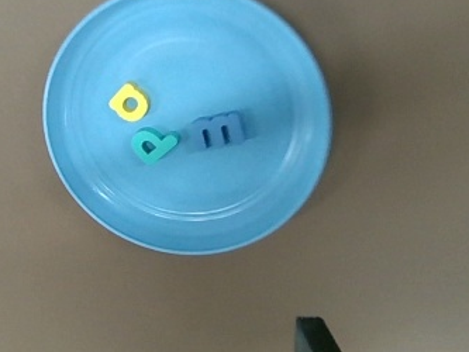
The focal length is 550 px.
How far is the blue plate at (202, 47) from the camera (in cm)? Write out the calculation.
Physical span: about 19.9 cm
Opposite edges: (44, 118), (330, 118)
Apparent span = 330 - 44 = 286 px
Distance from the camera = focal length * physical span / apparent span = 550 * 19.9 / 286 = 38.3 cm
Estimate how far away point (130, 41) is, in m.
0.38
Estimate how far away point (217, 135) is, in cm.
39.2
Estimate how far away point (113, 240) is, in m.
0.44
